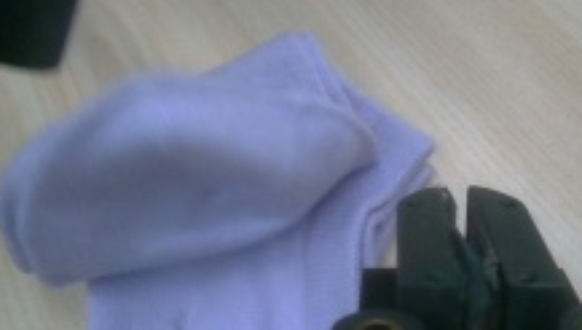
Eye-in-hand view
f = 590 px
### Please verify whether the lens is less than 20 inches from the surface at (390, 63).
Yes.

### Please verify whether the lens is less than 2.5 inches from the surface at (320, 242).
No.

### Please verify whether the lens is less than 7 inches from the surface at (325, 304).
Yes.

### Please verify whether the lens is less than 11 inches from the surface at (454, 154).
Yes.

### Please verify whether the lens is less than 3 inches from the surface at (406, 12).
No.

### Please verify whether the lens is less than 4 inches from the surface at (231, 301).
No.

